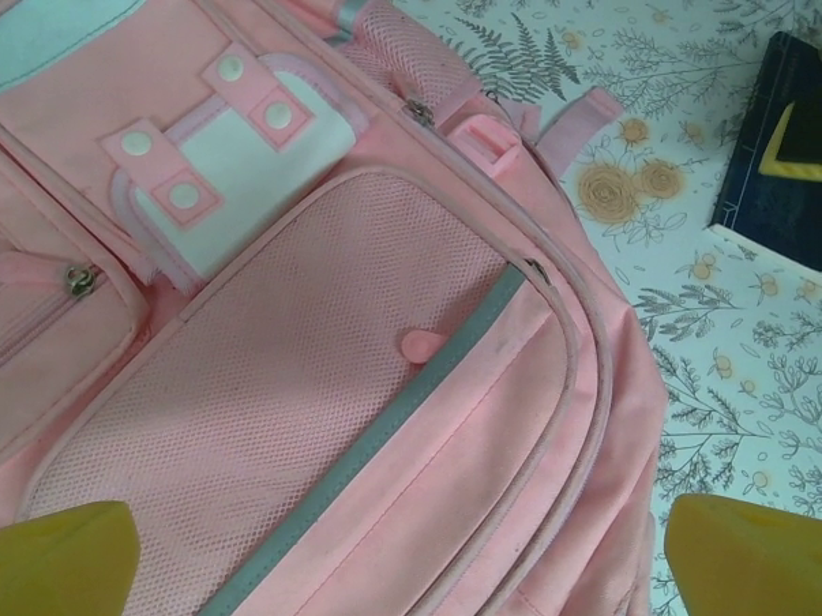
Input: If a gradient fades the image to black at its top edge, which of the green trim strip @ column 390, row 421 or the pink plastic buckle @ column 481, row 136 would be dimmed more?
Output: the pink plastic buckle
Input: If a crop mistakenly cut the part of the bag @ column 284, row 299 out of the photo, which half was kept, left or right?
Output: right
